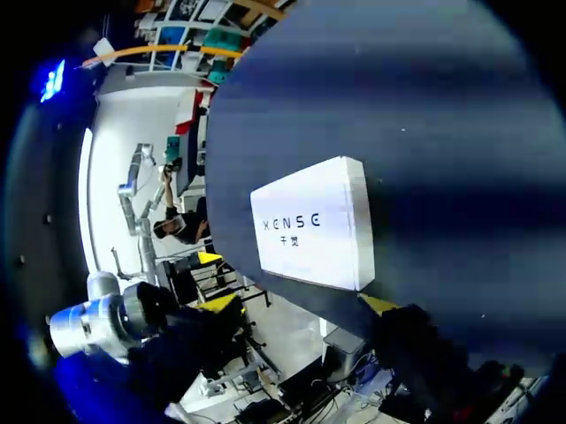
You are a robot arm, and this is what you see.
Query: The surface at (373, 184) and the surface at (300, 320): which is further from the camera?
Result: The more distant is the surface at (300, 320).
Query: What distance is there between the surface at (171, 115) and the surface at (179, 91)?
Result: Straight line: 50.2 cm.
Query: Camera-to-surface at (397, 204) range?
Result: Close to 17.8 cm.
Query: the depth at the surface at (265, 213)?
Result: Around 29.9 cm.
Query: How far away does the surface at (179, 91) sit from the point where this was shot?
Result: Its depth is about 212.8 cm.
